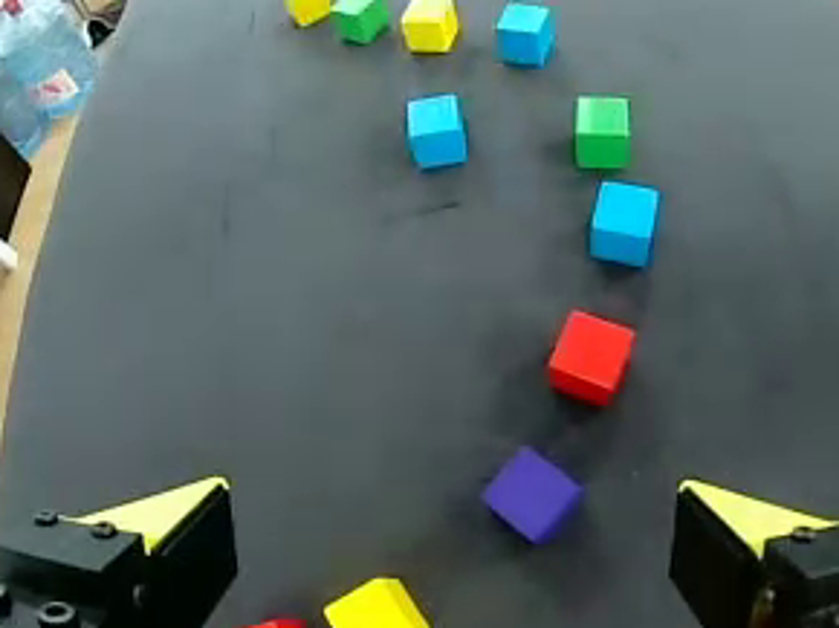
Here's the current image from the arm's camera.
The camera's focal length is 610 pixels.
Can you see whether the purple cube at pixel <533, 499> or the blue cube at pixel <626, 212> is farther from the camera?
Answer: The more distant is the blue cube.
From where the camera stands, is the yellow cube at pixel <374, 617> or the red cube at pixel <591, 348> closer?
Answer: The yellow cube is in front.
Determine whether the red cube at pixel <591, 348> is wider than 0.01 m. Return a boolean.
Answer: true
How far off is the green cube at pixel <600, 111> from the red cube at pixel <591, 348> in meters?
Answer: About 0.145 m.
